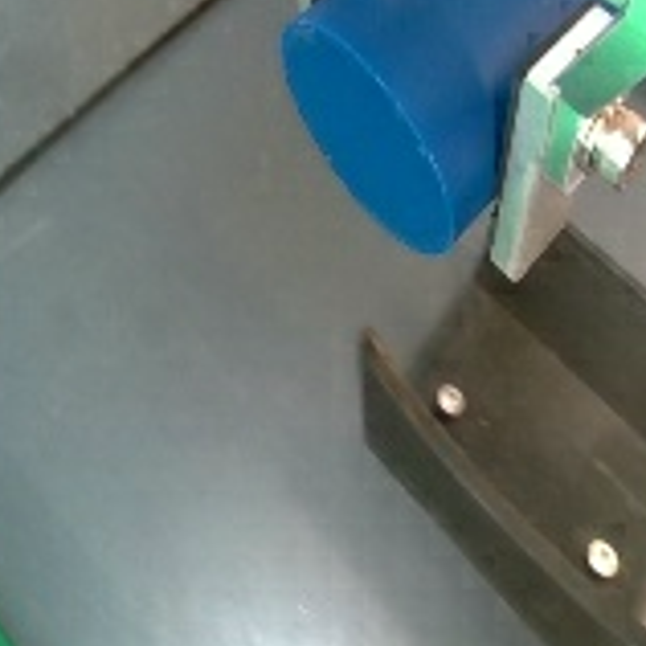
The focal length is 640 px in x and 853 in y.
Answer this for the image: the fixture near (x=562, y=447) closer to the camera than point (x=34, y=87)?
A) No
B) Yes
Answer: B
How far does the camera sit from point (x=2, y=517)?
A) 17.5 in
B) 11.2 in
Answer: B
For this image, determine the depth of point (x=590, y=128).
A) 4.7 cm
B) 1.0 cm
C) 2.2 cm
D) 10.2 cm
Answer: D
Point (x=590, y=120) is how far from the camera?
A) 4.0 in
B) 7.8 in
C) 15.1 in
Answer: A
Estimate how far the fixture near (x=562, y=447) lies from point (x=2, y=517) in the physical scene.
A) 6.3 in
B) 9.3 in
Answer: B
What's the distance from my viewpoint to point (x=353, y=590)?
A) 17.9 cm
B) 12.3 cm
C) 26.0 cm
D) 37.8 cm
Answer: C
